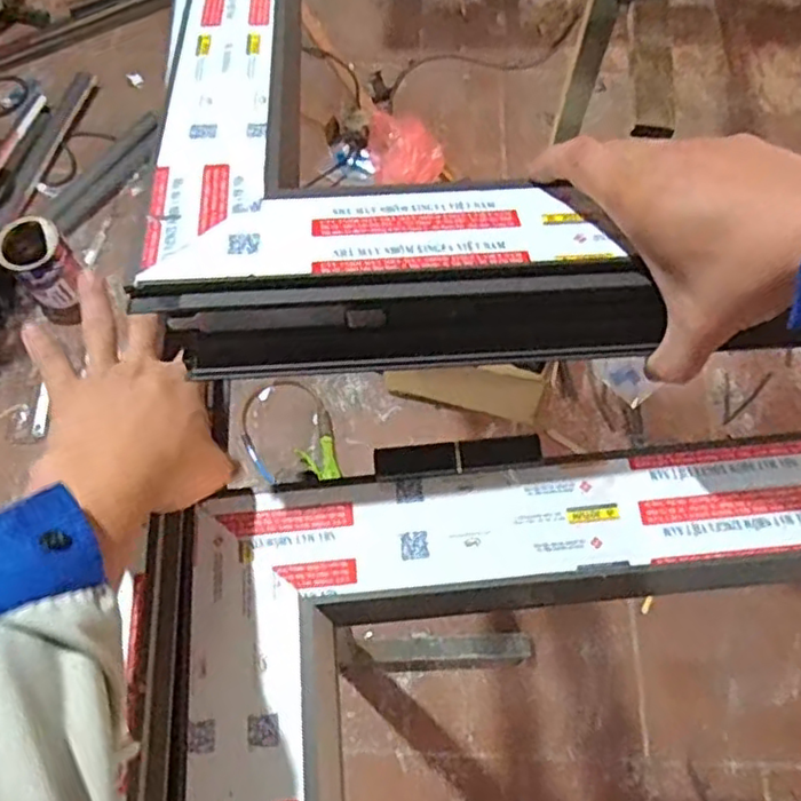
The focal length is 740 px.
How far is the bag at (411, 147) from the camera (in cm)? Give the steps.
Edges: (368, 147), (442, 148)
Real span ≈ 17.4 cm
Apparent span = sqrt((442 - 368)^2 + (148 - 147)^2) = 74 px
Distance from the camera = focal length * real span / apparent span = 740 * 17.4 / 74 = 174.0 cm
